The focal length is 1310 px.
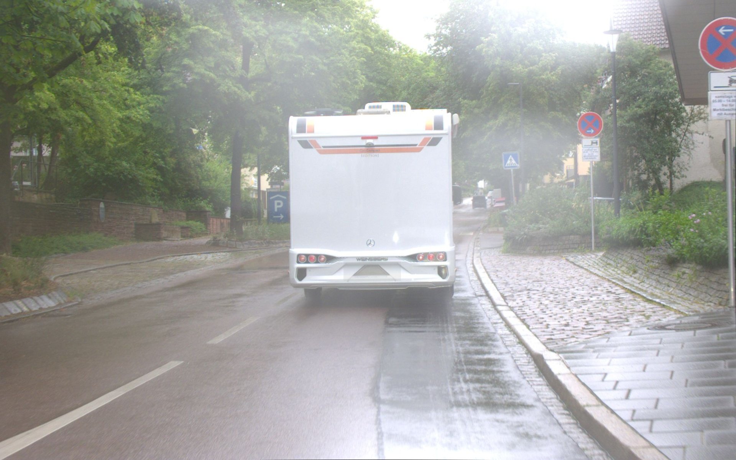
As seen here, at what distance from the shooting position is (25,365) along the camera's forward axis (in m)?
11.8

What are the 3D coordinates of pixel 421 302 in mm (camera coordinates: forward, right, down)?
(17287, 729, 1004)

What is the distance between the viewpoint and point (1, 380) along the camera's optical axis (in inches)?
422

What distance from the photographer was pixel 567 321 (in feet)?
48.1

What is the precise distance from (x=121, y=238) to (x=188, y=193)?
13630 mm

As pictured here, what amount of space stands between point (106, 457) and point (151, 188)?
137 feet

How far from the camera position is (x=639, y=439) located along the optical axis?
7.73 metres

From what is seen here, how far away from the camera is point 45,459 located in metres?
7.41

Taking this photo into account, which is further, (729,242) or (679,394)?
(729,242)

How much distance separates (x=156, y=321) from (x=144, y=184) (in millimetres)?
32735

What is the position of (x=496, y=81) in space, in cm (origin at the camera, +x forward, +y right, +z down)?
(6038, 604, -655)

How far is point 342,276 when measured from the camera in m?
17.3

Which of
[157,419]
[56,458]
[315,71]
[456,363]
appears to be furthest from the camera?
[315,71]

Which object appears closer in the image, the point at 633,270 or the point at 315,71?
the point at 633,270

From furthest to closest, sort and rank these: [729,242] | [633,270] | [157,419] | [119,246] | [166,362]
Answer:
[119,246] → [633,270] → [729,242] → [166,362] → [157,419]

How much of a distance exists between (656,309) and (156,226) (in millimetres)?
33101

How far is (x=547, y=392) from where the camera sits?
1008 centimetres

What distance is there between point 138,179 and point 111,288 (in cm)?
2624

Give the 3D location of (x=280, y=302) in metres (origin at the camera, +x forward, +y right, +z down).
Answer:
(17.90, -1.16, 1.04)

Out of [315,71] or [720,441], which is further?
[315,71]

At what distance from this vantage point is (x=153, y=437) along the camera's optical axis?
8.17 metres

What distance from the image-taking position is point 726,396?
8.88 meters

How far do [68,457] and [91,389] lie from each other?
8.75ft
